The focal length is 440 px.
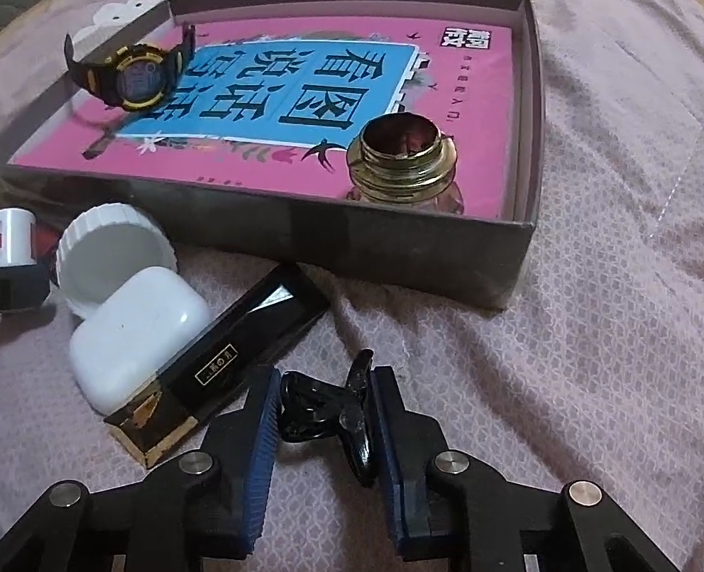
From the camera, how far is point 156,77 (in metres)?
0.220

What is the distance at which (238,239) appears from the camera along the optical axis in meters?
0.159

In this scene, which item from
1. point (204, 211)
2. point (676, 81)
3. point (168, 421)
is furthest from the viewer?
point (676, 81)

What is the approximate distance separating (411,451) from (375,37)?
26.0 centimetres

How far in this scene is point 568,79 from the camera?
206 millimetres

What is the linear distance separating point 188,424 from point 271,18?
1.004 ft

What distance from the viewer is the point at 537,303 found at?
5.53 inches

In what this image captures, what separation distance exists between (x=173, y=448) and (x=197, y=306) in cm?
5.2

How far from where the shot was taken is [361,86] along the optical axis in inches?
8.58

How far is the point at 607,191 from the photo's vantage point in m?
0.162

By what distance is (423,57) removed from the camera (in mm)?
232

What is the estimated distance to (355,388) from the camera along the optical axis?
0.125 meters

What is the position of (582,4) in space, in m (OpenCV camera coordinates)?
(0.198, -0.231, 0.275)

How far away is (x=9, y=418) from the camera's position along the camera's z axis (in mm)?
135

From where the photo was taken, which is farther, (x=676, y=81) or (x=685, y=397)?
(x=676, y=81)

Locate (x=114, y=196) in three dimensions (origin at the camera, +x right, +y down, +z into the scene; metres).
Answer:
(-0.099, -0.037, 0.162)

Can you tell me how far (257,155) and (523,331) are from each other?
13.8 cm

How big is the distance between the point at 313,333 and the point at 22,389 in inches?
5.04

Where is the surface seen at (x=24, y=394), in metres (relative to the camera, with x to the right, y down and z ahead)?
(-0.135, 0.048, 0.141)

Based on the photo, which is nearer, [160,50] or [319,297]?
[319,297]

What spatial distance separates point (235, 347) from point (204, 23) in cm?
31.9

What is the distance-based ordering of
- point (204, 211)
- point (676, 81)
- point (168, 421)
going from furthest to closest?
point (676, 81), point (204, 211), point (168, 421)

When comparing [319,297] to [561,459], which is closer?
[561,459]
